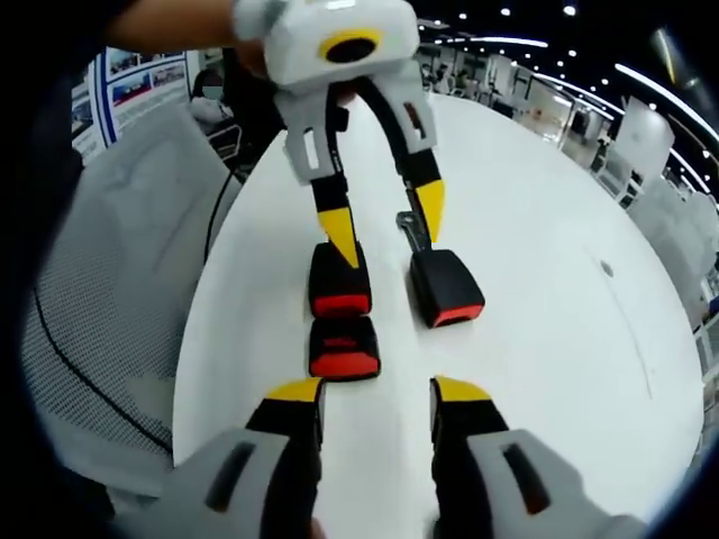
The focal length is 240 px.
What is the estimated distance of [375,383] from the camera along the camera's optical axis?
16.5cm

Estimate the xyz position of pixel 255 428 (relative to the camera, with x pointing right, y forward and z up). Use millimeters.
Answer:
(-38, 61, -52)

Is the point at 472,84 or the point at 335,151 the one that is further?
the point at 472,84

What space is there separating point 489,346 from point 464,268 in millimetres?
74

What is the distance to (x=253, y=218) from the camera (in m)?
0.28

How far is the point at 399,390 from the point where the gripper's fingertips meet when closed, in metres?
0.05

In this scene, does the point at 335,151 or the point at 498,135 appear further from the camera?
the point at 498,135

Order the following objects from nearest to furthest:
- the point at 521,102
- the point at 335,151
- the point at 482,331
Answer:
the point at 335,151 → the point at 482,331 → the point at 521,102

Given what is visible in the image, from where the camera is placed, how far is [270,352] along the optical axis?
17.5 cm

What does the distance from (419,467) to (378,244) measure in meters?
0.22

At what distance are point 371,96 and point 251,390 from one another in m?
0.23

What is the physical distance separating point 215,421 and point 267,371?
6.6 cm

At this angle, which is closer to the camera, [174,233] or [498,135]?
[174,233]

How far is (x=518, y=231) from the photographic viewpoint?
11.43 inches

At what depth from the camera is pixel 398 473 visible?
0.12 metres

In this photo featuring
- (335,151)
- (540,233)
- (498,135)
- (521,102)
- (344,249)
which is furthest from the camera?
(521,102)

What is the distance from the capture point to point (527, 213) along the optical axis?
0.33m

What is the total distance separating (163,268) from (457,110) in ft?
3.87

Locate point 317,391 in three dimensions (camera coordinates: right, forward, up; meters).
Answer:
(-0.021, 0.089, -0.048)

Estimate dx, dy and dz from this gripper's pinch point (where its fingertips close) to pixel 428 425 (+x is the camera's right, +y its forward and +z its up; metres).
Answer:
(0.041, 0.020, -0.049)

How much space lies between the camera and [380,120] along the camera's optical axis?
0.14 meters

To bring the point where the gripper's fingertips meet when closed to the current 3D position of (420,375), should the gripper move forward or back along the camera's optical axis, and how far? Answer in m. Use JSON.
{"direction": "forward", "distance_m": 0.045}

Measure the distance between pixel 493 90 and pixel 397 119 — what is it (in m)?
5.47

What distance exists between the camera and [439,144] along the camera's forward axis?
47.8 centimetres

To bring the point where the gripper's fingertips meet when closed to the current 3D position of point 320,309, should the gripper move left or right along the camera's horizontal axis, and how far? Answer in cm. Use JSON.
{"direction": "left", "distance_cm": 3.9}

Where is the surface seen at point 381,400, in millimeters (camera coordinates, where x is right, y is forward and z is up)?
(10, 157, -92)

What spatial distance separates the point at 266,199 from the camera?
12.00 inches
